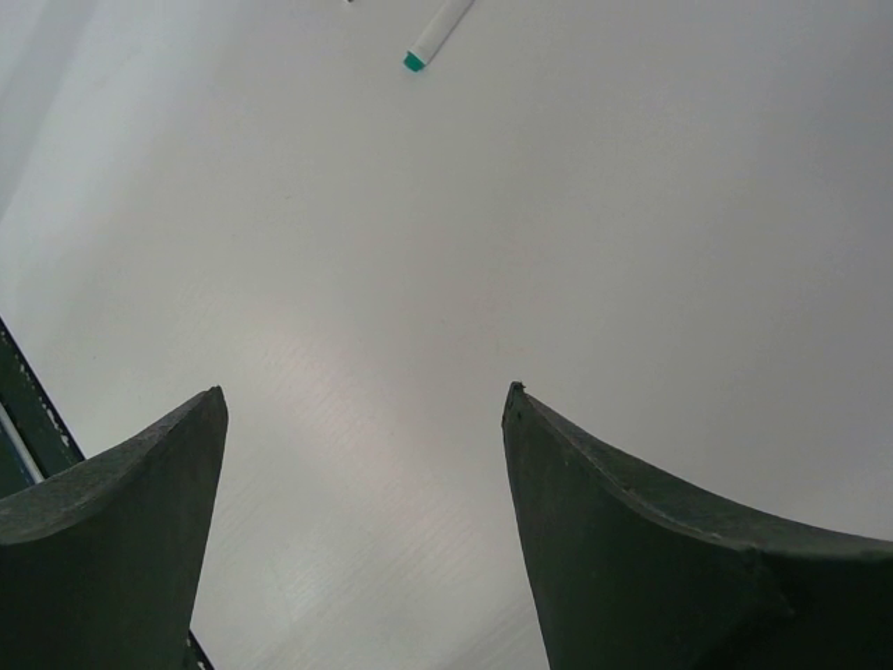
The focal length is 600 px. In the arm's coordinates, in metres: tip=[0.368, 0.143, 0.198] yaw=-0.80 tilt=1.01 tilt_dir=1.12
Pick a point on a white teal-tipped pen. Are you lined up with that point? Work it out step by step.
White teal-tipped pen: at (420, 52)
Going straight down, the gripper lands at: (536, 375)
Error right in the image: about -0.063 m
Error up in the image: about 0.182 m
Image right, in the arm's axes = (cos(yaw), sin(yaw)) = (cos(-0.80), sin(-0.80)) = (0.697, -0.717)
Image up, in the arm's axes = (-sin(yaw), cos(yaw)) = (0.717, 0.697)
Move = error right * image right + error up * image up = -0.063 * (0.697, -0.717) + 0.182 * (0.717, 0.697) = (0.087, 0.172) m
Target = tip + move = (0.368, 0.143) + (0.087, 0.172) = (0.455, 0.315) m
Distance to move = sqrt(0.087^2 + 0.172^2) = 0.193 m
Lined up (within 0.02 m)? 0.193 >= 0.02, so no
